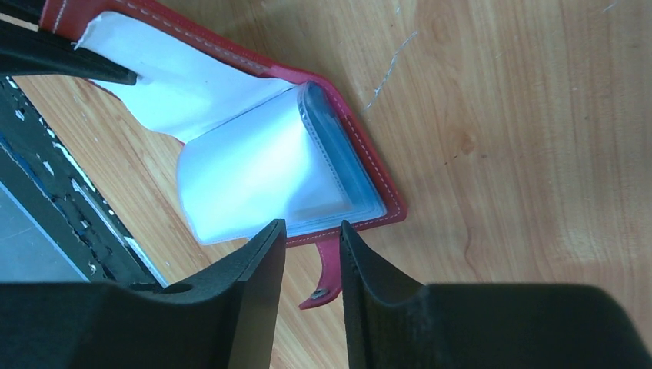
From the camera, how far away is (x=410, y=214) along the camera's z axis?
0.533 feet

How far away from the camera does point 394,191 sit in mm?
154

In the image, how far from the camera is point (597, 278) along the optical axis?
14.4cm

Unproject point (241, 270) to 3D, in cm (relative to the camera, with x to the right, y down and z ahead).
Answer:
(-2.1, 2.3, 8.7)

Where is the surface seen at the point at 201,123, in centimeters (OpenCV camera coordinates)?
(-5.7, -2.8, 15.6)

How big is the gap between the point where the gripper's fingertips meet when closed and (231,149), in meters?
0.05

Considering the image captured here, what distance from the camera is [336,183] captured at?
13.8 cm

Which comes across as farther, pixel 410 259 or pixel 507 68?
pixel 410 259

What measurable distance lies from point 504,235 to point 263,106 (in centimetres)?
12.2

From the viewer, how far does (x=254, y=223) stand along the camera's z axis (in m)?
0.16

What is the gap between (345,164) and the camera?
0.14 meters

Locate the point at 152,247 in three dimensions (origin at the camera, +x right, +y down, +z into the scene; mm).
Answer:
(-138, 52, 267)

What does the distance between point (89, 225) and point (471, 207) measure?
311mm

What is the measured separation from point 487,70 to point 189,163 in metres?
0.14

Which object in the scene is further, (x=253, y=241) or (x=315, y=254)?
(x=315, y=254)

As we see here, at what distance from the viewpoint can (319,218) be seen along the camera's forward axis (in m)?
0.15

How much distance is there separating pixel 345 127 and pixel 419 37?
4.4 cm

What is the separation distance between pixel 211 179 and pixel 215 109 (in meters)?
0.04

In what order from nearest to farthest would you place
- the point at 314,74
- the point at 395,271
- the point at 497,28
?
the point at 395,271
the point at 497,28
the point at 314,74

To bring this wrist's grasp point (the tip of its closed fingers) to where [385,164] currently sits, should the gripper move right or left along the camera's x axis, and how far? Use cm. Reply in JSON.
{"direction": "right", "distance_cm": 3.5}

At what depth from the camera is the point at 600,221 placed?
0.431ft

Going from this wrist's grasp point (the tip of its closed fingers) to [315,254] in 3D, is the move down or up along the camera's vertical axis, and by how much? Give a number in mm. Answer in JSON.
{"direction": "down", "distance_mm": 24}

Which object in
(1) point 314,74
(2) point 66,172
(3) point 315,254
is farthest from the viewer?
(2) point 66,172

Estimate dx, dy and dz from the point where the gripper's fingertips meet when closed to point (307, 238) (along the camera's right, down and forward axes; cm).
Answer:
(-0.2, 1.1, 3.4)

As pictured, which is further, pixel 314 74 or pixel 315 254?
pixel 315 254

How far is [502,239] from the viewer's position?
15.1 cm
